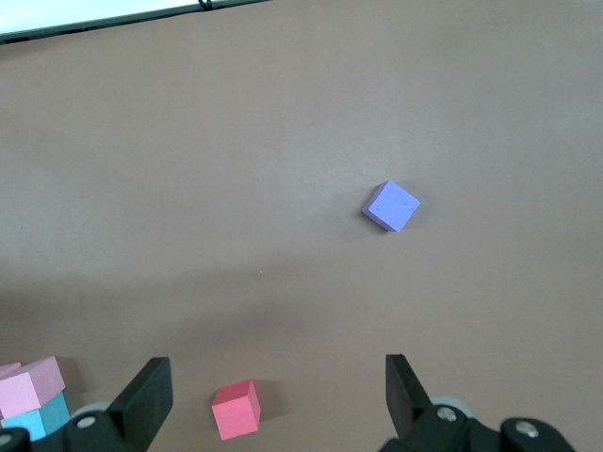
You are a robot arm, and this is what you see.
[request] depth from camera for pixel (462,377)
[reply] Pixel (462,377) appears at a camera distance of 63.6 cm.
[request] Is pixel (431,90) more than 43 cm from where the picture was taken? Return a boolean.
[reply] True
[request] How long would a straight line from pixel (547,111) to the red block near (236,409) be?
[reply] A string stretched from pixel (547,111) to the red block near (236,409) would measure 71.7 cm.
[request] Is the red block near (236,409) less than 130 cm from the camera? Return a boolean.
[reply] True
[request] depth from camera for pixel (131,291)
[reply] The z-distance from the camera to pixel (131,291) is 62.2 cm.
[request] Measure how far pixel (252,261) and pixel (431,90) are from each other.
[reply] As the crow flies, pixel (252,261) to pixel (431,90) is 42.1 cm.
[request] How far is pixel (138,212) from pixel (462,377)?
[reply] The estimated distance from pixel (462,377) to pixel (138,212) is 63.0 cm.
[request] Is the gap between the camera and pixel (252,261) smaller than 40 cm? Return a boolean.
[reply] False
